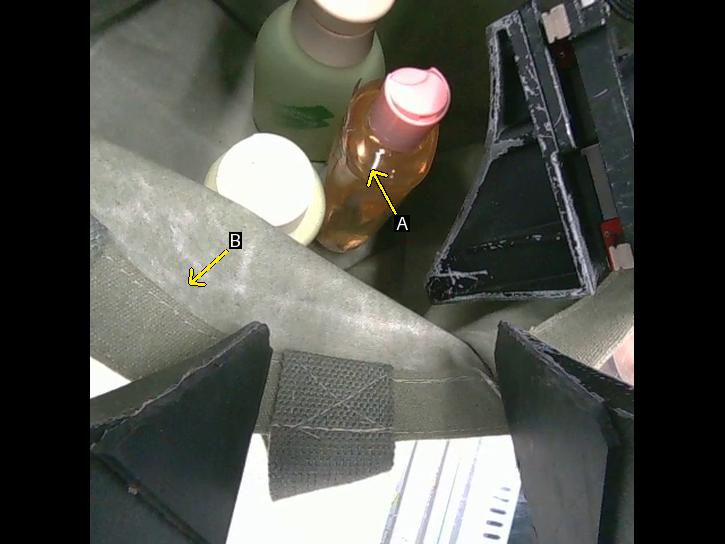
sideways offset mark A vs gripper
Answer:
0.7 cm left
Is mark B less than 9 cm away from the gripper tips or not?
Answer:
Yes
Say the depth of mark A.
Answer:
22.9 cm
